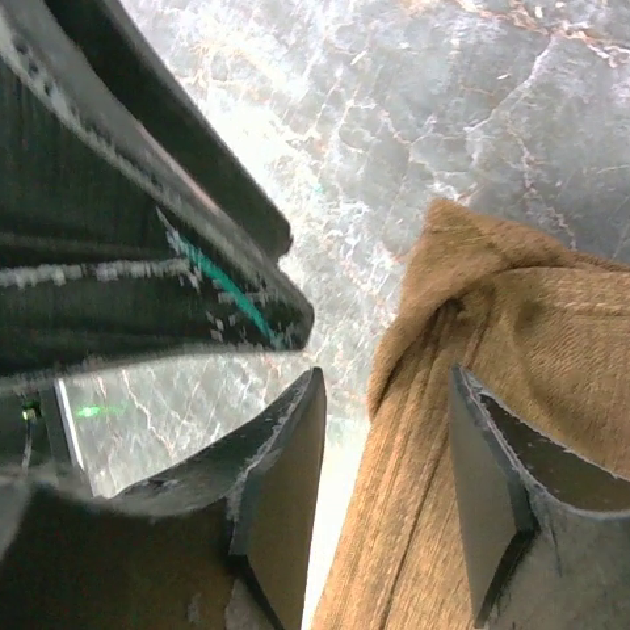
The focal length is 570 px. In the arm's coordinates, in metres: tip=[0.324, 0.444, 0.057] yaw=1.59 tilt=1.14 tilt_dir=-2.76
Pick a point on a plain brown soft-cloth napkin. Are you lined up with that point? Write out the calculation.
Plain brown soft-cloth napkin: pixel (555, 320)
Where the gripper would land if it went straight down: (472, 382)
Offset right in the image ≈ 0.034 m
Offset up in the image ≈ 0.016 m
Image right, in the arm's axes = (cos(yaw), sin(yaw)) = (cos(1.59), sin(1.59)) = (-0.019, 1.000)
Image up, in the arm's axes = (-sin(yaw), cos(yaw)) = (-1.000, -0.019)
Move = offset right × image right + offset up × image up = 0.034 × (-0.019, 1.000) + 0.016 × (-1.000, -0.019) = (-0.017, 0.034) m
Goal = tip + move = (0.324, 0.444) + (-0.017, 0.034) = (0.307, 0.478) m
Distance to move = √((-0.017)² + 0.034²) = 0.038 m
Lined up (within 0.02 m)? 0.038 ≥ 0.02, so no
